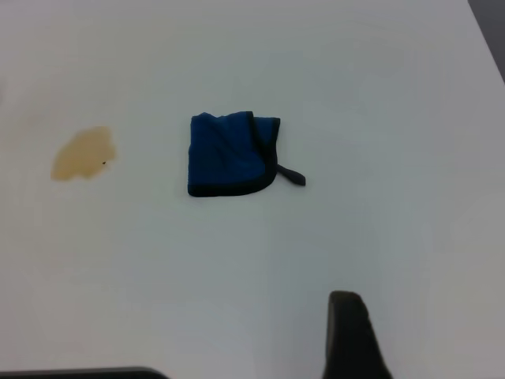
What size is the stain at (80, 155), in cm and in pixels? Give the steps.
Real size ≈ 7.4 cm
Endpoints: (54, 163), (114, 146)
Apparent size = √((114 − 54)² + (163 − 146)²) = 62 px
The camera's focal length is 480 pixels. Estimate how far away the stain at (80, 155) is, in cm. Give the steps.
Depth = focal length × real size / apparent size = 480 × 7.4 / 62 = 57.3 cm
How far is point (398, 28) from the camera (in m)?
0.702
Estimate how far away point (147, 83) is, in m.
0.665
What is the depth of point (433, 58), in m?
0.662
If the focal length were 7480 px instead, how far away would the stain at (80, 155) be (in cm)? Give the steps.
Depth = focal length × real size / apparent size = 7480 × 7.4 / 62 = 892.8 cm
